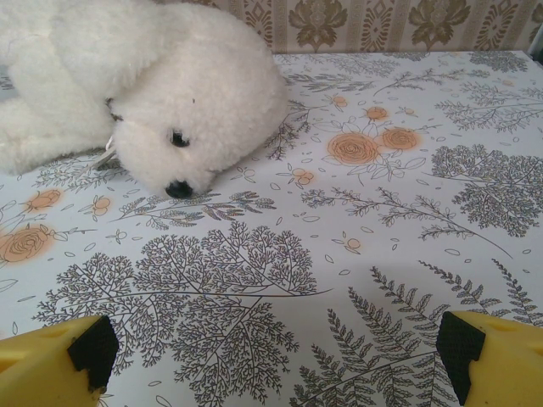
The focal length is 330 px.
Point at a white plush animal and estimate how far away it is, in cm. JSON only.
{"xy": [144, 93], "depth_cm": 18.0}
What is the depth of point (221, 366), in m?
0.16
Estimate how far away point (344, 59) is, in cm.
36.8
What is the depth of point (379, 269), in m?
0.19
